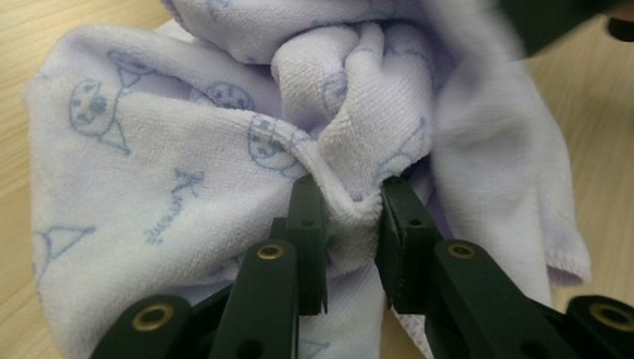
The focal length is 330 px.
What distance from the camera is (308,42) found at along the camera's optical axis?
111 millimetres

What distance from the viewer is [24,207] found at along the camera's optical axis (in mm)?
132

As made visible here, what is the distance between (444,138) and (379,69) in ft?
0.100

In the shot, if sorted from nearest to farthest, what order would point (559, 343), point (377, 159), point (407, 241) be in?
point (559, 343) → point (407, 241) → point (377, 159)

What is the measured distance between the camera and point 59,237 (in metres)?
0.096

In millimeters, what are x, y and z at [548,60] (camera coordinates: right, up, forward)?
(182, 94, 254)

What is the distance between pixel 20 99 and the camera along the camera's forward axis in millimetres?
157

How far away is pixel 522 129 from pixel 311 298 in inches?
3.06

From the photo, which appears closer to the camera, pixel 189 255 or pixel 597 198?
pixel 189 255

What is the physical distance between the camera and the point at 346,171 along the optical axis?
0.096 metres

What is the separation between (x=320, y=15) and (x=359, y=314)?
102 mm

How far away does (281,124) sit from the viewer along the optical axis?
10.2 centimetres

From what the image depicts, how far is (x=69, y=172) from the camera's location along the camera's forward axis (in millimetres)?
105

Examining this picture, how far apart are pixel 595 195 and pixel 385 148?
0.174m

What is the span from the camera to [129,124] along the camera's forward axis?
11.0cm

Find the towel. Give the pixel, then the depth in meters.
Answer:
(187, 150), 0.106 meters

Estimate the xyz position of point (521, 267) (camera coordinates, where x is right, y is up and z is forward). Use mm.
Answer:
(58, -25, 92)

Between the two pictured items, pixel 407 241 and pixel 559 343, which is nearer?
pixel 559 343
